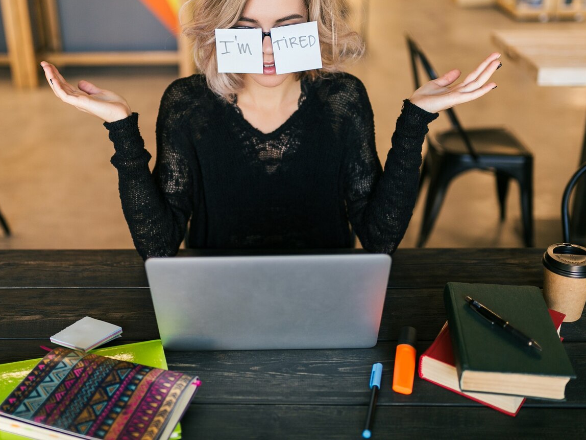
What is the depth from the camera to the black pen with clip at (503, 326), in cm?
90.3
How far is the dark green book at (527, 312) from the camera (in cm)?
85.7
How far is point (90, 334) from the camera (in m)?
1.021
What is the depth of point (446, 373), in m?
0.915
